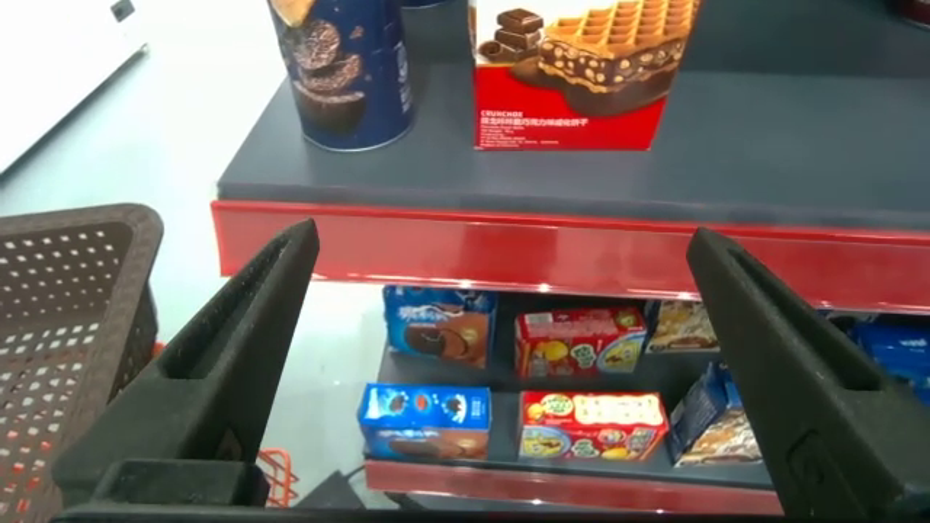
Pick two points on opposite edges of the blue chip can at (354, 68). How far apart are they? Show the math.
Physical span ≈ 6.2 cm
Edge pixels: (288, 79), (406, 61)
Span in pixels = √((406 - 288)² + (79 - 61)²) = 119 px
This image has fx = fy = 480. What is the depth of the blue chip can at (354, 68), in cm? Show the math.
Distance = focal length · physical span / span in pixels = 480 · 6.2 / 119 = 25.0 cm
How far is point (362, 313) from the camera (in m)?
1.319
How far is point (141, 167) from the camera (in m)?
1.821
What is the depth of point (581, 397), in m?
0.510
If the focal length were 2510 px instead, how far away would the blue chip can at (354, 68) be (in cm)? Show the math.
Distance = focal length · physical span / span in pixels = 2510 · 6.2 / 119 = 130.8 cm
